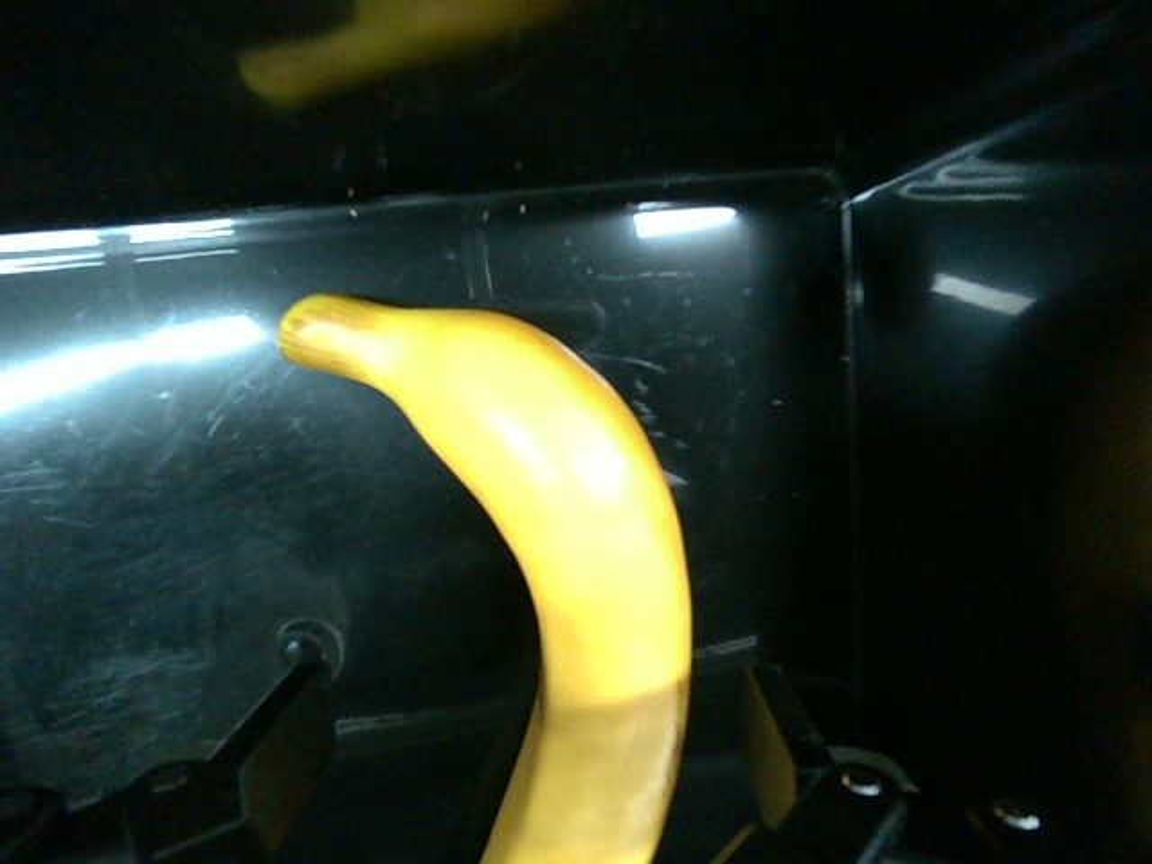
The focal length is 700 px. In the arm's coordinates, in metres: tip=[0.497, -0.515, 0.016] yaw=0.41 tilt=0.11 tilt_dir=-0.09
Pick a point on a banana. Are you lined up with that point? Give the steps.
Banana: pixel (576, 558)
Spot straight below the gripper: (537, 703)
Error right in the image ≈ 0.008 m
Error up in the image ≈ 0.043 m
Image right, in the arm's axes = (cos(yaw), sin(yaw)) = (cos(0.41), sin(0.41)) = (0.917, 0.399)
Image up, in the arm's axes = (-sin(yaw), cos(yaw)) = (-0.399, 0.917)
Move = error right · image right + error up · image up = 0.008 · (0.917, 0.399) + 0.043 · (-0.399, 0.917) = (-0.010, 0.043) m
Goal = tip + move = (0.497, -0.515) + (-0.010, 0.043) = (0.487, -0.472) m
Distance to move = √((-0.010)² + 0.043²) = 0.044 m
Lined up (within 0.02 m)? 0.044 ≥ 0.02, so no
